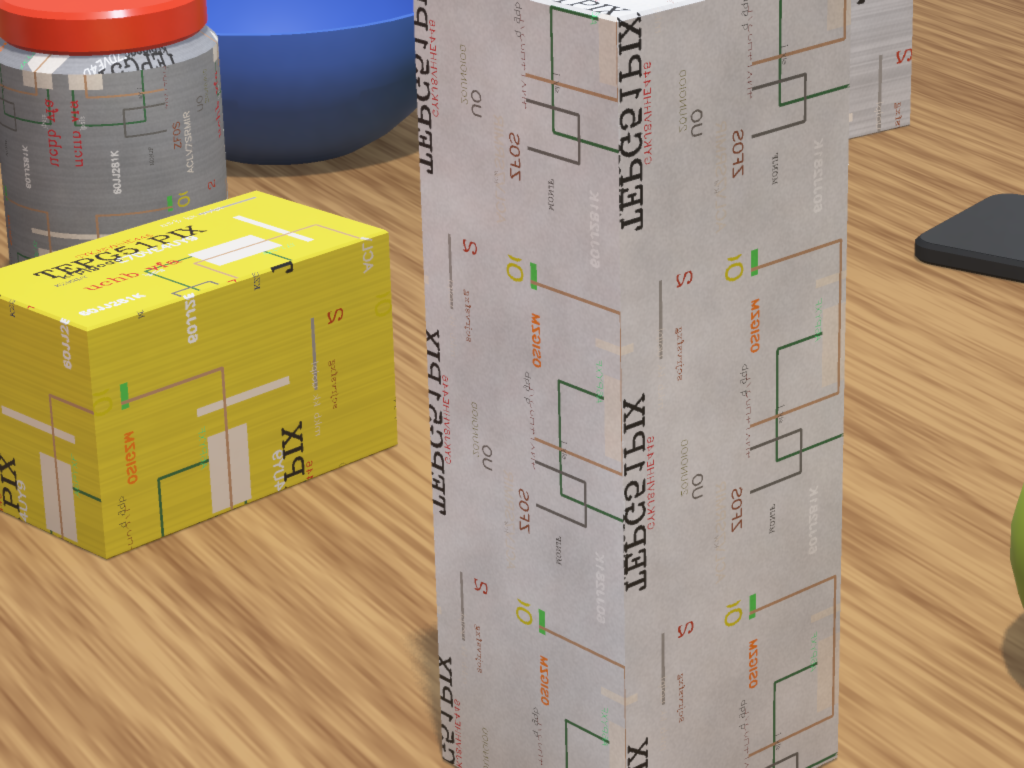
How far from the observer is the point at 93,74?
969 mm

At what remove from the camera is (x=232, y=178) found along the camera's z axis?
3.882 ft

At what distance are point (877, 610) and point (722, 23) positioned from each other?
23.0cm

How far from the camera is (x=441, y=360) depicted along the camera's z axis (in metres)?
0.679

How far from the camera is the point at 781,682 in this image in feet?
2.283

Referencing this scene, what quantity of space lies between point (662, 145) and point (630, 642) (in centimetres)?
11.6

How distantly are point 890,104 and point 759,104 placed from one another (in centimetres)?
59.3

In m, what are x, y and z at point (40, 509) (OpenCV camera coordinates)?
(-0.140, 0.037, 0.857)

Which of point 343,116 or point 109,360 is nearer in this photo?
point 109,360

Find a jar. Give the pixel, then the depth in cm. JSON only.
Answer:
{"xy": [106, 118], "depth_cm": 97.5}

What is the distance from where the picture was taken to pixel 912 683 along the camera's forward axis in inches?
29.75

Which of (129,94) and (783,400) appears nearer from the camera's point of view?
(783,400)

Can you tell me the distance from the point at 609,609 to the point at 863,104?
592mm

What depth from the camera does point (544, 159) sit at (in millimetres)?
631

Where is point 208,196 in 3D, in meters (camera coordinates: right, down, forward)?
(-0.106, -0.065, 1.007)

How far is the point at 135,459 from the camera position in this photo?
83.7cm

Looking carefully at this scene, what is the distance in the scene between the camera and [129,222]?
989mm
